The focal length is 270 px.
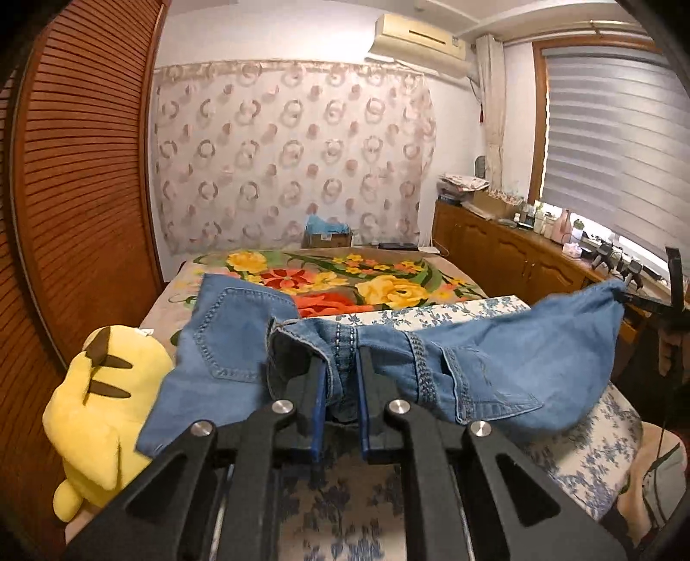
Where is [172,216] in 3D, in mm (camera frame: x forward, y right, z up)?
(1723, -1342, 549)

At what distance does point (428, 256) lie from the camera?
5.165 feet

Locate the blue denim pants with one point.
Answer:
(509, 358)

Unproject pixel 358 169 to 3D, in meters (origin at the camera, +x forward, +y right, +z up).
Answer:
(1.966, 0.124, 0.926)

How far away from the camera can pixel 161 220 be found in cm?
170.5

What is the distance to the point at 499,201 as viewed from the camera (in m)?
1.609

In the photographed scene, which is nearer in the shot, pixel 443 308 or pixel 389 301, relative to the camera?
pixel 443 308

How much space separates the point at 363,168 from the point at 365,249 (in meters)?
0.827

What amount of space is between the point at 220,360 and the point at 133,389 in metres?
0.291

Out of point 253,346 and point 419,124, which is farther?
point 419,124

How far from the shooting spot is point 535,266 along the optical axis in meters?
1.291

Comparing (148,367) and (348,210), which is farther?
(348,210)

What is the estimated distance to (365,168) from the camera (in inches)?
77.48

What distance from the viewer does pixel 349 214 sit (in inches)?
83.52

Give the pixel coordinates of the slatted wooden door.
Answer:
(78, 173)

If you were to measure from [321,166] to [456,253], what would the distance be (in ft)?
4.322

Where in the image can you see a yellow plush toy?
(99, 406)

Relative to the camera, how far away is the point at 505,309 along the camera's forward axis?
0.509 meters

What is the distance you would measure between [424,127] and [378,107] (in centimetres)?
44.5

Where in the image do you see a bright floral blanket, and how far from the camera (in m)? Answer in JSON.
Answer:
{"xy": [345, 281], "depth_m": 1.189}

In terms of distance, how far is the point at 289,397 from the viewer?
79 mm
